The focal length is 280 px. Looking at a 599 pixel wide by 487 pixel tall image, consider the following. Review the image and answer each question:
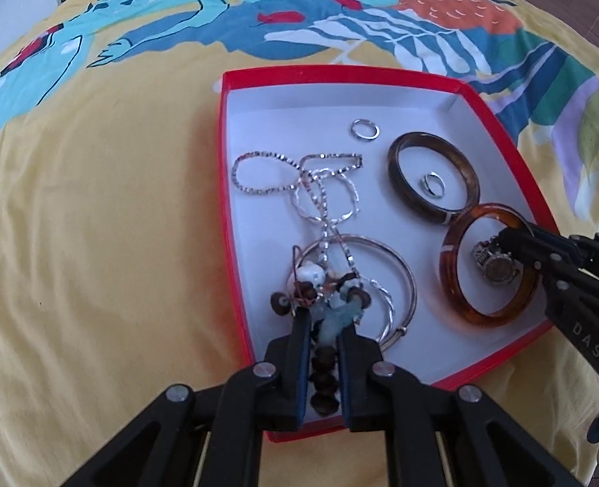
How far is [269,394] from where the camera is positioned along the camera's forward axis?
0.073 m

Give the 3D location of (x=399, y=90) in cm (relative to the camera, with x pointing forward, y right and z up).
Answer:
(19.3, 7.8, 12.3)

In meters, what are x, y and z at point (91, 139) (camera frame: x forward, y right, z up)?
(0.170, -0.169, 0.081)

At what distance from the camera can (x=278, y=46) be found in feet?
0.727

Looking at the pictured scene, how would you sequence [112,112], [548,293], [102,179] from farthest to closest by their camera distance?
1. [112,112]
2. [102,179]
3. [548,293]

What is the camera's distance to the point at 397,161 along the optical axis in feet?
0.568

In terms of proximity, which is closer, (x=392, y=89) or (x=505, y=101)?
(x=392, y=89)

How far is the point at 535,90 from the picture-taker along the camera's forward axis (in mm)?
244

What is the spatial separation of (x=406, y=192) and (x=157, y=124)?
182 millimetres

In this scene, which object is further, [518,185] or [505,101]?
[505,101]

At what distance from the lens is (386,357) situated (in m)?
0.131

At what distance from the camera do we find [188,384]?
4.54 inches

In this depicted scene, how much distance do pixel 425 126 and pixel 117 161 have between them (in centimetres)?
23.8

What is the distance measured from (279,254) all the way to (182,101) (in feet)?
0.483

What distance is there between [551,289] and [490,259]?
0.058m

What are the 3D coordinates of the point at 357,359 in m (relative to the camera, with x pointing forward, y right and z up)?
(0.085, 0.018, -0.038)

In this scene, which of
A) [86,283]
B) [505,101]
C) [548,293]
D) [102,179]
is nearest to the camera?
[548,293]

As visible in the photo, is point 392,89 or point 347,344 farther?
point 392,89

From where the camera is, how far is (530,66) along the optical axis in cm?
24.6

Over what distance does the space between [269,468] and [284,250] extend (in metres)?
0.112

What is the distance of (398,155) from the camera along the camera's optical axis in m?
0.186

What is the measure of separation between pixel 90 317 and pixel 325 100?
0.212 m

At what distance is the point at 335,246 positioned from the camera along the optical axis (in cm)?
15.3
